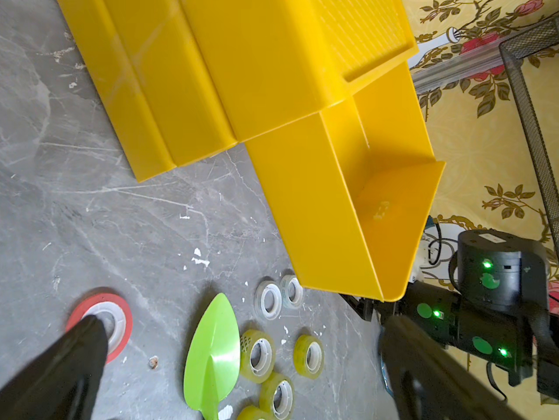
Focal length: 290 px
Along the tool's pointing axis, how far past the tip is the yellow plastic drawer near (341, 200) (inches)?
2.7
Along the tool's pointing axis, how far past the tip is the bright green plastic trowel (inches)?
5.1
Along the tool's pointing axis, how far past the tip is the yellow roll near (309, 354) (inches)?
7.7
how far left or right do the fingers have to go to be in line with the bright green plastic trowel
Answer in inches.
1.1 to the left
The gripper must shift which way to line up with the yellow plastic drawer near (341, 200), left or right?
right
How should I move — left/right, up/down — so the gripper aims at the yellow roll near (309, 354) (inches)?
3.9 to the right / 12.6 down
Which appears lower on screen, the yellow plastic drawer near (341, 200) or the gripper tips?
the gripper tips
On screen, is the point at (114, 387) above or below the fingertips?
below
